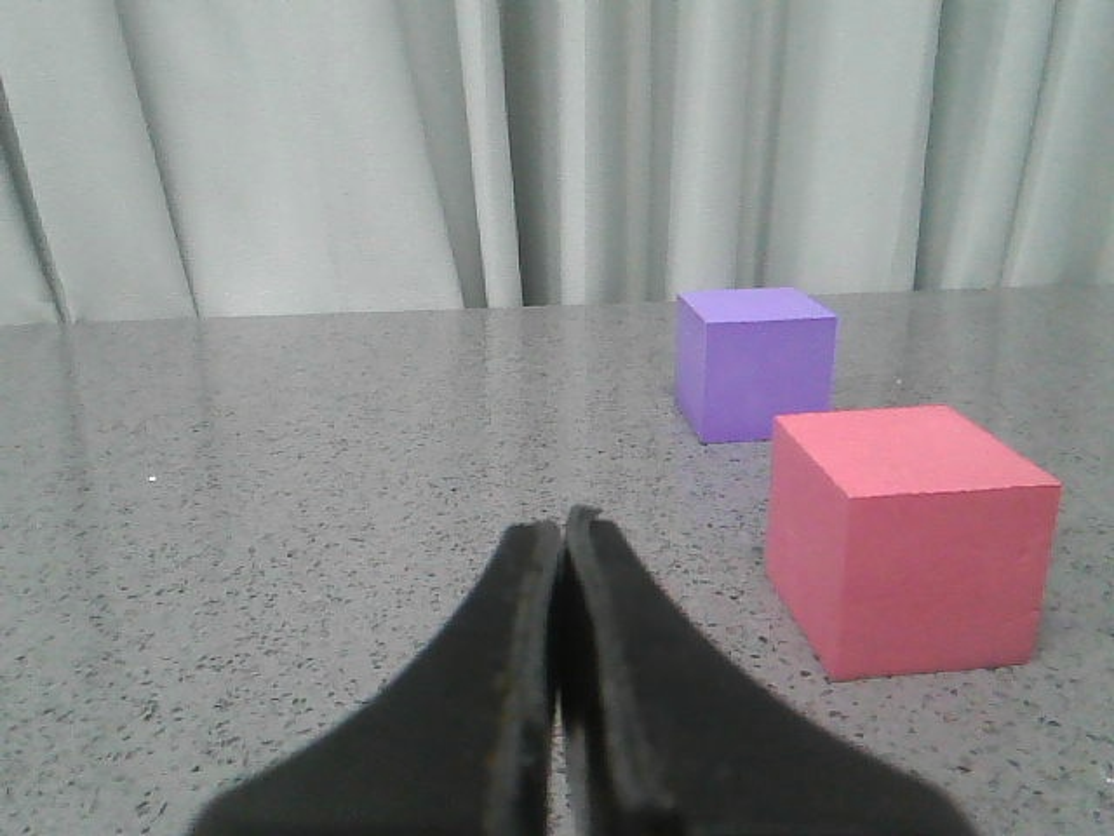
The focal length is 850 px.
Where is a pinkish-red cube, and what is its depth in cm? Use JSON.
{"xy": [911, 532], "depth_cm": 23.1}
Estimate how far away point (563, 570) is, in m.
0.113
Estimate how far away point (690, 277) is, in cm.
66.3
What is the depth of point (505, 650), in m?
0.081
